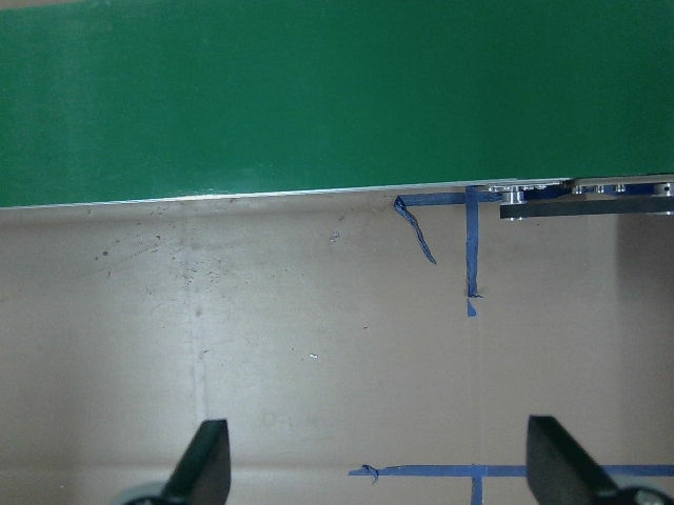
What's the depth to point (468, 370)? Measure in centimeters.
Approx. 42.7 centimeters

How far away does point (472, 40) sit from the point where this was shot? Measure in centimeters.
Approx. 33.7 centimeters

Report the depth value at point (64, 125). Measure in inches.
Approx. 14.5 inches

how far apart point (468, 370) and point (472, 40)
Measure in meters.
Approx. 0.266 meters

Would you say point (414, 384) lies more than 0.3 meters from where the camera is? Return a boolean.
True

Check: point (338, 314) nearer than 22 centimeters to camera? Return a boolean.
False

